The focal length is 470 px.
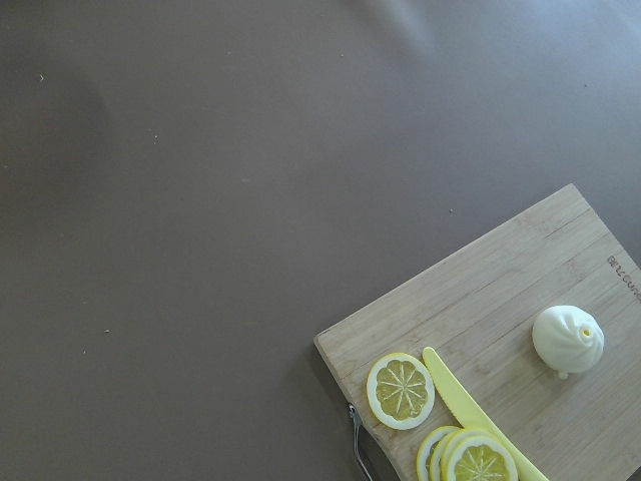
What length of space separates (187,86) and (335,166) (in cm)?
16.9

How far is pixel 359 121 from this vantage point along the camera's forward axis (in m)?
0.496

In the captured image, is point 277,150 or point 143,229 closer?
point 143,229

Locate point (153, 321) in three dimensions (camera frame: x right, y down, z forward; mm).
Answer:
(-137, 64, 383)

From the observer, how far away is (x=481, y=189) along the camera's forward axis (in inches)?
19.48

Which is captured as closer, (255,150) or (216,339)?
(216,339)

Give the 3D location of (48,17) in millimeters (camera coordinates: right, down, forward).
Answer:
(-275, -228, 467)

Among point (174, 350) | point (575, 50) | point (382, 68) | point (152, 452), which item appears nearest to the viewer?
point (152, 452)

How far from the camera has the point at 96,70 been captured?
45.6cm

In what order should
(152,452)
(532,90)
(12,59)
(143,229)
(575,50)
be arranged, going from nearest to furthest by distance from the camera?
(152,452) → (143,229) → (12,59) → (532,90) → (575,50)

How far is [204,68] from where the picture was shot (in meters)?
0.481

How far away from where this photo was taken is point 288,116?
0.481 m

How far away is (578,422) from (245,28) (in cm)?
51.0

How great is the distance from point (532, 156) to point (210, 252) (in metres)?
0.369

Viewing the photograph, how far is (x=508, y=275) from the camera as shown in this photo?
445 millimetres

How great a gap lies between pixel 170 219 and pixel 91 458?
197 mm

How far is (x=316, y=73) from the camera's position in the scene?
508 mm

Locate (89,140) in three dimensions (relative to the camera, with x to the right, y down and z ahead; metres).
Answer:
(-0.213, -0.094, 0.429)

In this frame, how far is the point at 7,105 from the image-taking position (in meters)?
0.425

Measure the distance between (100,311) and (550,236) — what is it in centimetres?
42.5

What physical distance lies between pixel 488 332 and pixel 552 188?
0.651ft

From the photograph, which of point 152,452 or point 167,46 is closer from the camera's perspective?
point 152,452

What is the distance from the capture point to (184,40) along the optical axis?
489 millimetres
